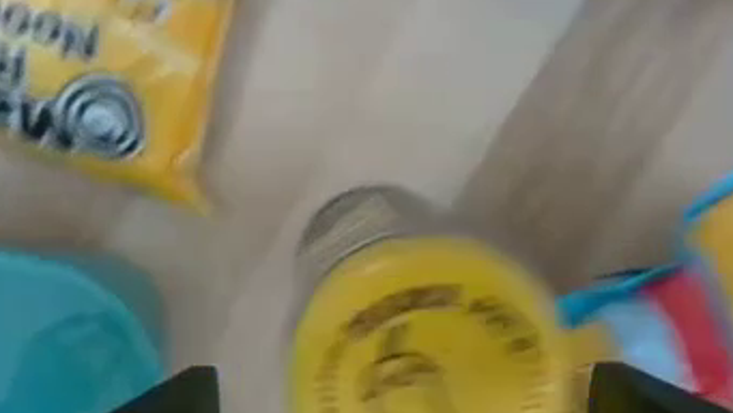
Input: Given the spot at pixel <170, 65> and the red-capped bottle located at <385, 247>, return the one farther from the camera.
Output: no red-capped bottle in this image
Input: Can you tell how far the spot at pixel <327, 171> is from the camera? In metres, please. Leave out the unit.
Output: 0.215
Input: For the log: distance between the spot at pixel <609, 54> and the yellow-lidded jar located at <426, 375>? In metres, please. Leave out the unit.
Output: 0.146
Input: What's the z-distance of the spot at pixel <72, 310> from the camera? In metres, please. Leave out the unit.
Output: 0.212
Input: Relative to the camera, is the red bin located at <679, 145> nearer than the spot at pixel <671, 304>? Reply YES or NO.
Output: red bin not found
